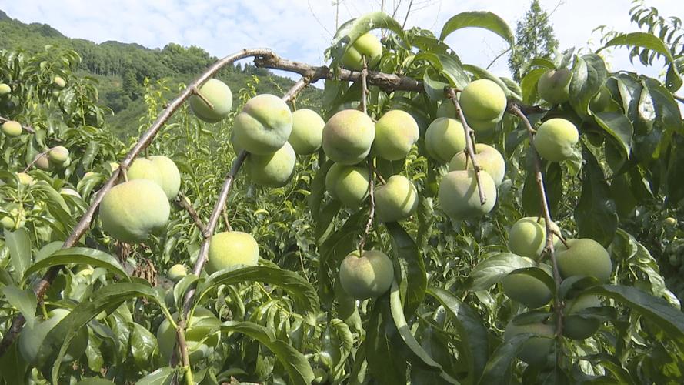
the fruit stem at (548, 225) camera range:
68.2 centimeters
larger camera distance the unripe peach at (262, 125) or the point at (592, 204):
the point at (592, 204)
range to the green peach at (135, 210):
61.3 centimeters
